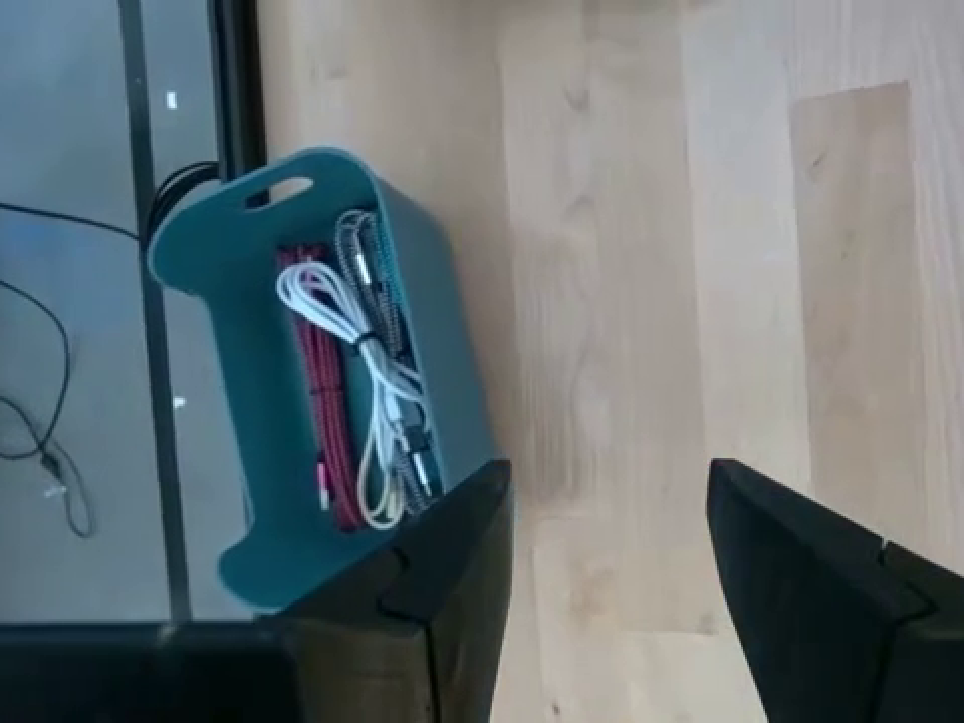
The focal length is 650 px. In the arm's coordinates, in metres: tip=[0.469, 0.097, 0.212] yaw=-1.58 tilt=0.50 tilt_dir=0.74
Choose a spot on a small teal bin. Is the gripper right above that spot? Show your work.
Small teal bin: at (217, 239)
Spot straight below the gripper: (728, 412)
Offset right in the picture ≈ -0.253 m
Offset up in the picture ≈ 0.089 m
Picture right, in the arm's axes = (cos(yaw), sin(yaw)) = (cos(-1.58), sin(-1.58)) = (-0.009, -1.000)
Picture up, in the arm's axes = (-sin(yaw), cos(yaw)) = (1.000, -0.009)
Move = offset right * picture right + offset up * picture up = -0.253 * (-0.009, -1.000) + 0.089 * (1.000, -0.009) = (0.091, 0.252) m
Target = tip + move = (0.469, 0.097) + (0.091, 0.252) = (0.560, 0.349) m
Length of the move = sqrt(0.091^2 + 0.252^2) = 0.268 m
Lined up (within 0.02 m)? 0.268 >= 0.02, so no
